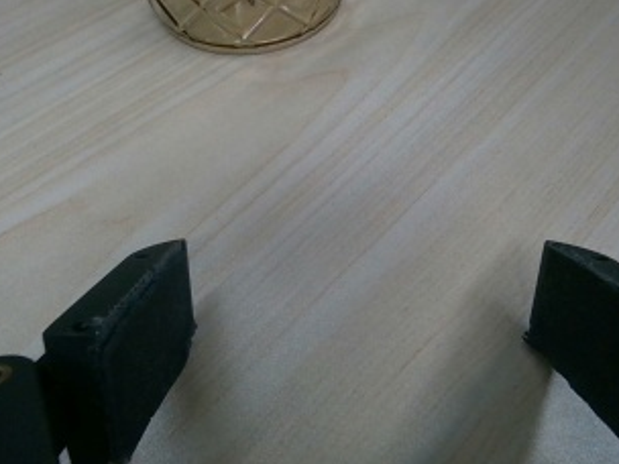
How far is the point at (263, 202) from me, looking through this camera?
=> Roughly 123 millimetres from the viewpoint.
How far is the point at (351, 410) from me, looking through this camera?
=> Roughly 96 millimetres from the viewpoint.
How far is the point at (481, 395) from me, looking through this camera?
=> Roughly 97 millimetres from the viewpoint.
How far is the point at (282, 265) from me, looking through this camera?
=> Roughly 114 millimetres from the viewpoint.
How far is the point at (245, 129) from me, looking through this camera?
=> Roughly 136 millimetres from the viewpoint.
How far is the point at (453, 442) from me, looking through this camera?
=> Roughly 93 millimetres from the viewpoint.
